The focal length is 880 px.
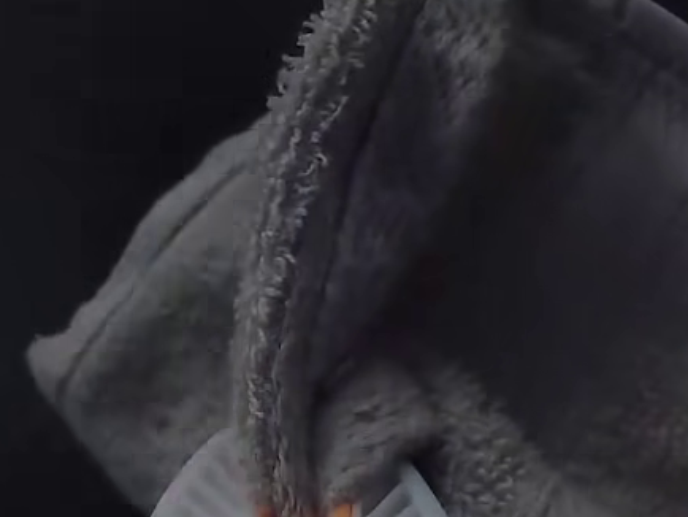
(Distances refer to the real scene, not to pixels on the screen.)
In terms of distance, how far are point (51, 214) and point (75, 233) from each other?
1.4cm

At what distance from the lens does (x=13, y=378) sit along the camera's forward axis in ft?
0.78

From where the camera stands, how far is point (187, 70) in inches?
9.34

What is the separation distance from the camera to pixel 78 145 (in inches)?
9.90

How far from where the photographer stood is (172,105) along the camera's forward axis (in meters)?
0.24

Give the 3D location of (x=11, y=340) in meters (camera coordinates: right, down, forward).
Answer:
(-0.097, 0.024, 0.241)

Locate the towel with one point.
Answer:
(159, 325)

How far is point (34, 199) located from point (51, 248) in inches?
0.84

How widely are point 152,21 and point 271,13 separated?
0.148 ft

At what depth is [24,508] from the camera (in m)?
0.22

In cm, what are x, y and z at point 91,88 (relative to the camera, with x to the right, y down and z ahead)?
(-7.7, -5.3, 25.7)

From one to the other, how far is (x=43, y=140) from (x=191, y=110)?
0.06 m

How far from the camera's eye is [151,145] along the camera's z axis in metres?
0.23

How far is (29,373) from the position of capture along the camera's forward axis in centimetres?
23.3

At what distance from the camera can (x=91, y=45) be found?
0.26 meters
